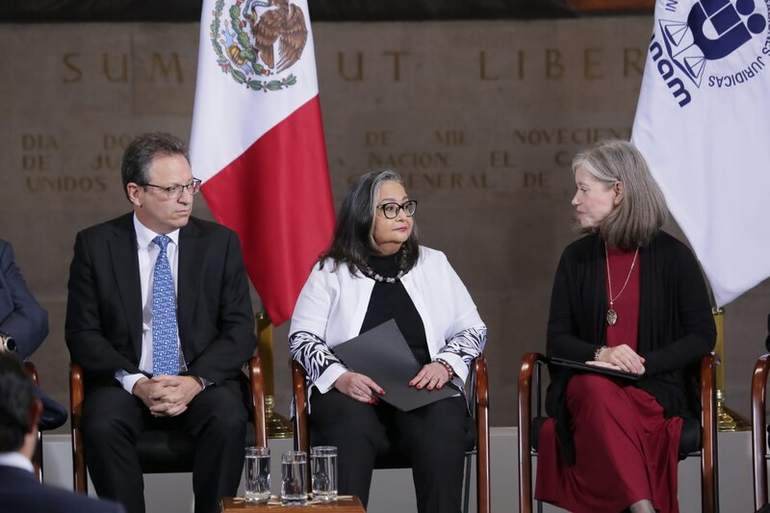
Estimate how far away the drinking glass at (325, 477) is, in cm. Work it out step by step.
Endpoints: (323, 446), (324, 502)
Real size ≈ 16.1 cm
Apparent size = sqrt((324 - 323)^2 + (502 - 446)^2) = 56 px
Focal length ≈ 2570 px
Distance = focal length * real size / apparent size = 2570 * 16.1 / 56 = 738.9 cm
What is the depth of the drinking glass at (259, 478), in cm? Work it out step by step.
Endpoints: (257, 446), (257, 504)
Real size ≈ 16.4 cm
Apparent size = 504 - 446 = 58 px
Distance = focal length * real size / apparent size = 2570 * 16.4 / 58 = 726.7 cm
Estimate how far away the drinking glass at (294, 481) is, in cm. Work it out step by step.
Endpoints: (293, 450), (293, 506)
Real size ≈ 15.7 cm
Apparent size = 506 - 450 = 56 px
Distance = focal length * real size / apparent size = 2570 * 15.7 / 56 = 720.5 cm
